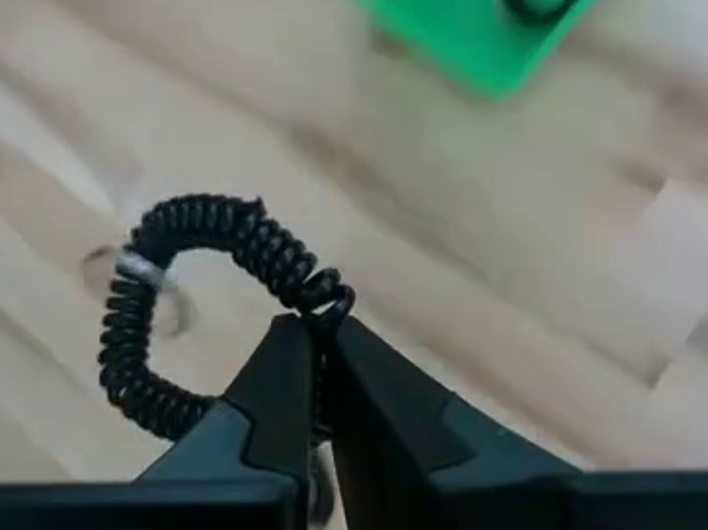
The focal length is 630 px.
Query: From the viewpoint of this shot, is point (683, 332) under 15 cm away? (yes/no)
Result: no
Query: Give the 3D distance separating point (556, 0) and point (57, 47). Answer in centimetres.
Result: about 30.3 cm
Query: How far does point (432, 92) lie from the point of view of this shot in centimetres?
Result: about 34.2 cm
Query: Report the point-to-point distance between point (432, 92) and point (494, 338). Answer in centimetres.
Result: about 13.1 cm
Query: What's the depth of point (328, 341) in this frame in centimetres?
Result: about 9.8 cm
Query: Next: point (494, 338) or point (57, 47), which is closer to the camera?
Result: point (494, 338)
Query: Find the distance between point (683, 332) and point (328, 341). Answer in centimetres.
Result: about 25.8 cm
